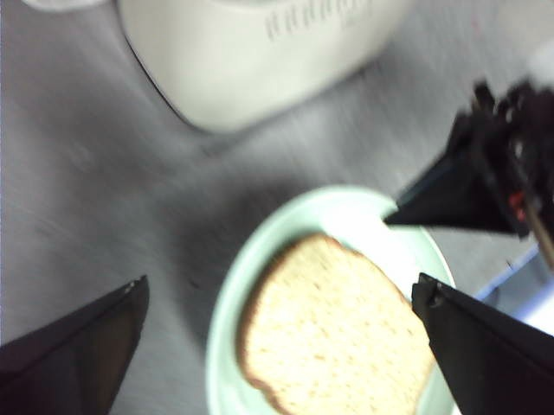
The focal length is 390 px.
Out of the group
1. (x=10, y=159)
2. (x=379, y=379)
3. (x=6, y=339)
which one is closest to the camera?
(x=379, y=379)

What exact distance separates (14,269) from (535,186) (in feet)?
1.193

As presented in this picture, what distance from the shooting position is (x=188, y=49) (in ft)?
0.850

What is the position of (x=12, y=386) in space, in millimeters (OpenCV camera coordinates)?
(-50, 33, 73)

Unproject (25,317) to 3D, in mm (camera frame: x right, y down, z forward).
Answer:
(-200, 85, 306)

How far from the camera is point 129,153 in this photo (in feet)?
1.175

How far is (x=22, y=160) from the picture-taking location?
33.6 centimetres

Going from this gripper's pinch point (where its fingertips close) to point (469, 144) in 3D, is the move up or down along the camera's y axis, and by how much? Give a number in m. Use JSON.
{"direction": "up", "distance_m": 0.062}

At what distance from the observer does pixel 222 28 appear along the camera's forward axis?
22.8cm

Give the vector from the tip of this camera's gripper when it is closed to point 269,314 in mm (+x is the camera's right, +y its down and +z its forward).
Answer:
(-8, 39, 112)

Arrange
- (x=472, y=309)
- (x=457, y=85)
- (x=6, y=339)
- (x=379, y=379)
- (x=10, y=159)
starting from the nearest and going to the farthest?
(x=472, y=309), (x=379, y=379), (x=6, y=339), (x=10, y=159), (x=457, y=85)

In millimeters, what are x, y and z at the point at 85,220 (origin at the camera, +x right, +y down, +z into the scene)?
(-167, 10, 334)

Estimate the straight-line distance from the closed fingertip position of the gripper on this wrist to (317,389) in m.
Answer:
0.142

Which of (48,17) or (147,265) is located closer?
(147,265)

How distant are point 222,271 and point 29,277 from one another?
0.495 feet

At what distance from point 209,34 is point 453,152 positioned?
0.160 m

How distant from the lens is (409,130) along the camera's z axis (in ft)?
1.404

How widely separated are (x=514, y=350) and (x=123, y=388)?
304 mm

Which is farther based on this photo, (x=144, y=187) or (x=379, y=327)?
(x=144, y=187)

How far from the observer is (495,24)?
1.660 feet

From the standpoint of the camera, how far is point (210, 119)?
339 mm

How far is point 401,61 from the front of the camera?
45.2cm

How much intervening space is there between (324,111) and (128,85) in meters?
0.193

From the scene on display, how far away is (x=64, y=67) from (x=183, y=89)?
0.463ft

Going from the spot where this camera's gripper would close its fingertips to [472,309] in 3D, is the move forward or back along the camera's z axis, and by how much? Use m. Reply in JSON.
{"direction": "back", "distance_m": 0.029}

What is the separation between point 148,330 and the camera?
0.323 m
